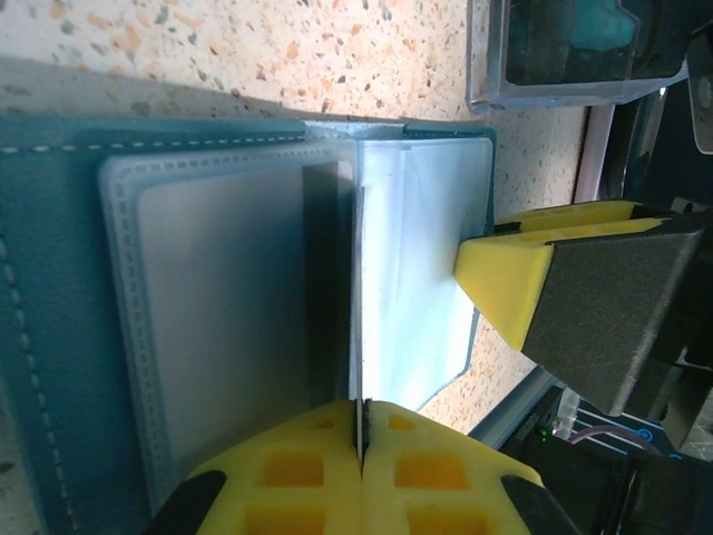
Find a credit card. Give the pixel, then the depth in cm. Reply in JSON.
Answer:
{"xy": [332, 290], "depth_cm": 10.7}

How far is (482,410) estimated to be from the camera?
26.0 centimetres

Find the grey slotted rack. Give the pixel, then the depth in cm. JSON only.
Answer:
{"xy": [535, 95], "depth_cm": 14.9}

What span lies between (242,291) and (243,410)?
27 millimetres

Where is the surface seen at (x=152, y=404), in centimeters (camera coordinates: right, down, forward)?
(-3.6, 2.4, 7.5)

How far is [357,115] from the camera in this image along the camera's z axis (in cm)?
10.9

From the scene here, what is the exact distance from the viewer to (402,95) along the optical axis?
0.122 meters

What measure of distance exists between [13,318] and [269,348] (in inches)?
1.86

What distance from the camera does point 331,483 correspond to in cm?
6.0

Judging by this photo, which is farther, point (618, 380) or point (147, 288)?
point (618, 380)

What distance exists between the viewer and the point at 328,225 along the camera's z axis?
0.326 feet

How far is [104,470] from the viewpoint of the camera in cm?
7.3

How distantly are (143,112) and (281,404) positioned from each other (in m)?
0.068

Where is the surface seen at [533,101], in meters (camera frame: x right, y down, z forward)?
(0.063, -0.059, 0.154)

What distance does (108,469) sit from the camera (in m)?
0.074

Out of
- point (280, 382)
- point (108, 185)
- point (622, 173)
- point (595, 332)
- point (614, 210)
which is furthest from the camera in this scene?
point (622, 173)

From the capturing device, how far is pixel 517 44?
143 millimetres

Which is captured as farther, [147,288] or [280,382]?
[280,382]

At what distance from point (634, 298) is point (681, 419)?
42 millimetres

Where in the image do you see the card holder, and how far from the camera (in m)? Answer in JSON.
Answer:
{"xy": [50, 290], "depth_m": 0.060}
